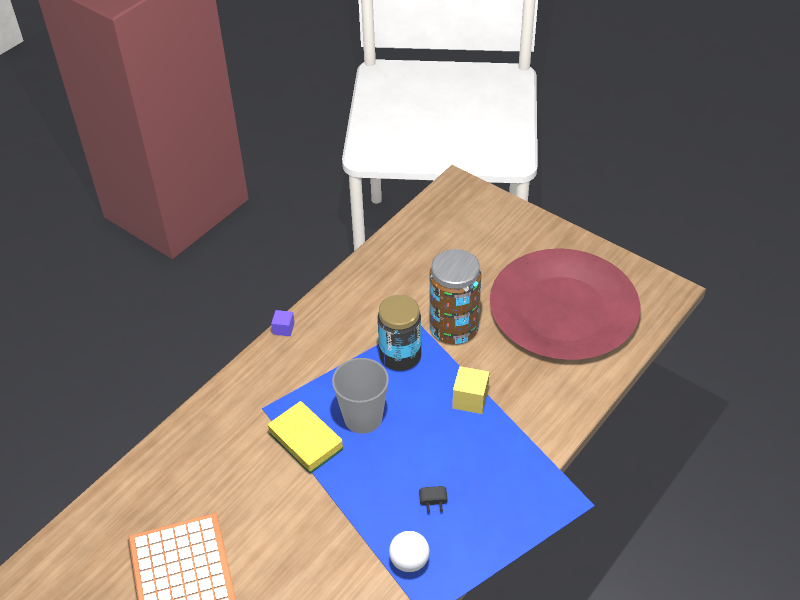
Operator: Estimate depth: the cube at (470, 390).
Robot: 1.70 meters
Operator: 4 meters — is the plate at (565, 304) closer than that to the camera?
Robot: yes
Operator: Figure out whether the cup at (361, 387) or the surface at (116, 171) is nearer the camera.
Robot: the cup at (361, 387)
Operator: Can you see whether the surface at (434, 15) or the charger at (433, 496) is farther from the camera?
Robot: the surface at (434, 15)
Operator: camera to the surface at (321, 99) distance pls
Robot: 3.36 meters
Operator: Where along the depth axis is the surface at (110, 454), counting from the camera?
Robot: 2.50 meters
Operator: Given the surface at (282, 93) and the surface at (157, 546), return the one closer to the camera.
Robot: the surface at (157, 546)
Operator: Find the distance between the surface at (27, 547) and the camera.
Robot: 1.59 meters
